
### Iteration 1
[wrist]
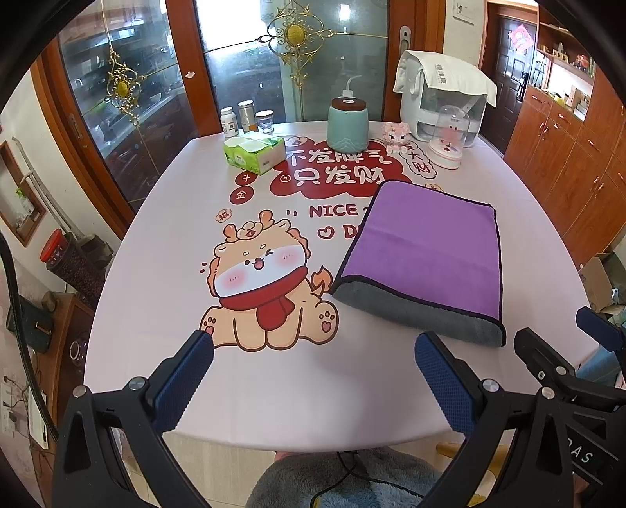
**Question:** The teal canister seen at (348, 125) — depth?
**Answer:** about 0.514 m


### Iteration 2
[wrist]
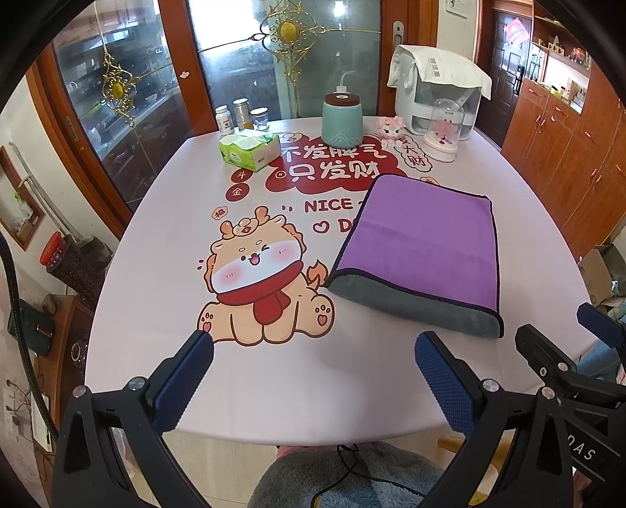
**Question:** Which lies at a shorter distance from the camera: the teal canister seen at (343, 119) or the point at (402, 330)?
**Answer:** the point at (402, 330)

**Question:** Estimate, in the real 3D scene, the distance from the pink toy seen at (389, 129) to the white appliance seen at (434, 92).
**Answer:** about 0.212 m

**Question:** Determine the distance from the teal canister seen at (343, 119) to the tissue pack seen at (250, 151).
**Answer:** about 0.237 m

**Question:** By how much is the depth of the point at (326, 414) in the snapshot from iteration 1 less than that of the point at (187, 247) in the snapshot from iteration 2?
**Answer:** 0.166 m

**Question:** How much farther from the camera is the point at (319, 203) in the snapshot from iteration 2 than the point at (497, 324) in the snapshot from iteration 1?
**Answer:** 0.184 m

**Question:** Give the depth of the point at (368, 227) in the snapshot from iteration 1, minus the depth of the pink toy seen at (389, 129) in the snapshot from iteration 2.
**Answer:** -0.120 m

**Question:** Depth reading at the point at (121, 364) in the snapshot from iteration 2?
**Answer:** about 0.297 m

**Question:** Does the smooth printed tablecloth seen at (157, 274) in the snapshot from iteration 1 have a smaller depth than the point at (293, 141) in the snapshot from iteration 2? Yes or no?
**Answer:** yes

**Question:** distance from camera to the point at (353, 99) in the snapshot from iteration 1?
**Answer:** about 0.507 m

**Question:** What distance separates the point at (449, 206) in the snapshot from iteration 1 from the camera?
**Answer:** about 0.451 m

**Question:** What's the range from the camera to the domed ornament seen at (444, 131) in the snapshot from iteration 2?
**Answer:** about 0.494 m

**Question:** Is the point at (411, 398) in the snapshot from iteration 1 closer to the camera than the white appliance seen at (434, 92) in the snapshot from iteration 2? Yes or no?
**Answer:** yes

